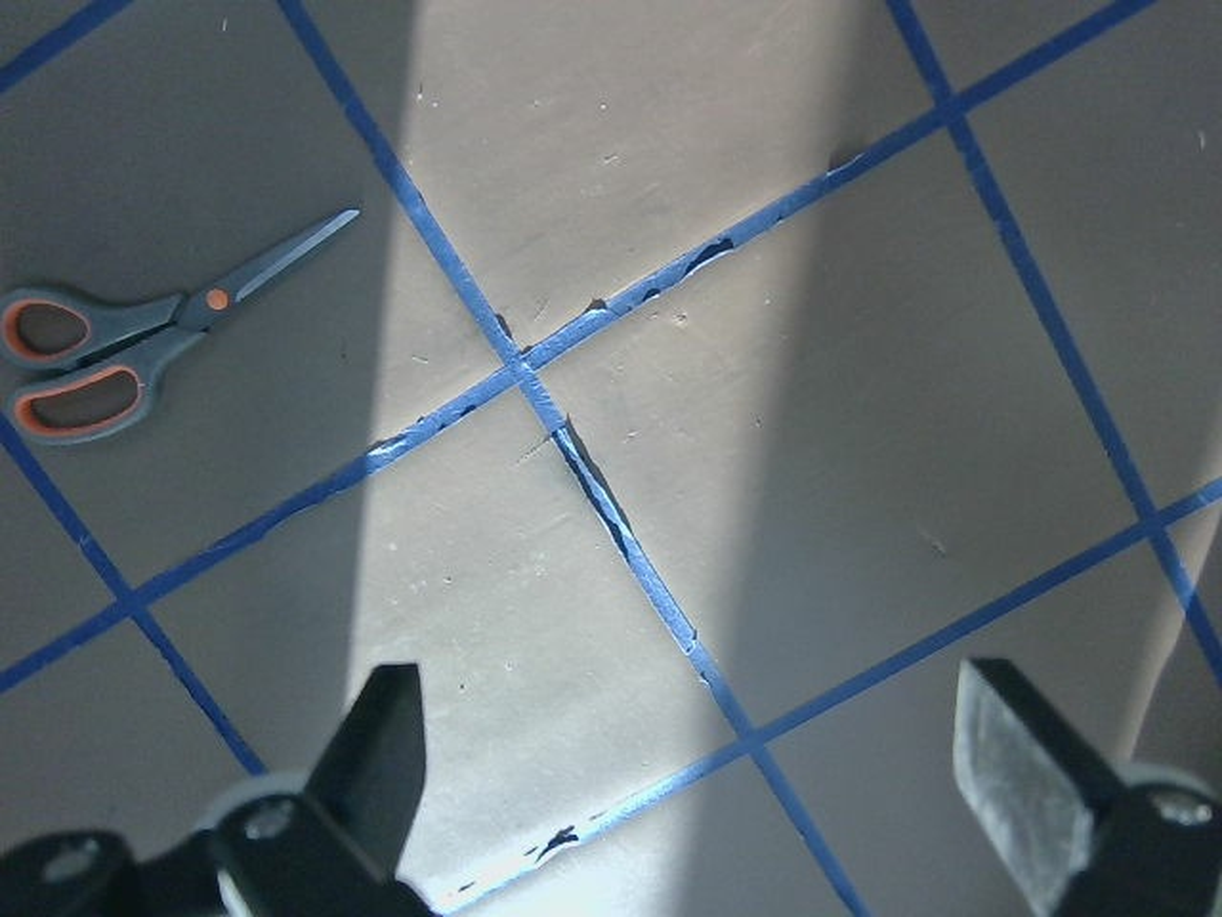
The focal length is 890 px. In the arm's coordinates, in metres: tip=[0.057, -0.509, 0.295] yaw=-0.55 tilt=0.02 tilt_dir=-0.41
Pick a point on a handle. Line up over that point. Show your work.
Handle: at (83, 405)
Going straight down, the gripper lands at: (652, 415)
Error right in the picture ≈ -0.278 m
Error up in the picture ≈ 0.011 m
Picture right, in the arm's axes = (cos(yaw), sin(yaw)) = (cos(-0.55), sin(-0.55)) = (0.853, -0.523)
Picture up, in the arm's axes = (-sin(yaw), cos(yaw)) = (0.523, 0.853)
Move = error right · picture right + error up · picture up = -0.278 · (0.853, -0.523) + 0.011 · (0.523, 0.853) = (-0.231, 0.155) m
Goal = tip + move = (0.057, -0.509) + (-0.231, 0.155) = (-0.174, -0.354) m
Distance to move = √((-0.231)² + 0.155²) = 0.278 m
Lined up already (within 0.02 m)? 0.278 ≥ 0.02, so no
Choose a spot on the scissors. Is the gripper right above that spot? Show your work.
Scissors: at (111, 352)
Going straight down, the gripper lands at: (652, 415)
Error right in the picture ≈ -0.259 m
Error up in the picture ≈ 0.037 m
Picture right, in the arm's axes = (cos(yaw), sin(yaw)) = (cos(-0.55), sin(-0.55)) = (0.853, -0.523)
Picture up, in the arm's axes = (-sin(yaw), cos(yaw)) = (0.523, 0.853)
Move = error right · picture right + error up · picture up = -0.259 · (0.853, -0.523) + 0.037 · (0.523, 0.853) = (-0.202, 0.167) m
Goal = tip + move = (0.057, -0.509) + (-0.202, 0.167) = (-0.145, -0.342) m
Distance to move = √((-0.202)² + 0.167²) = 0.262 m
Lined up (within 0.02 m)? 0.262 ≥ 0.02, so no
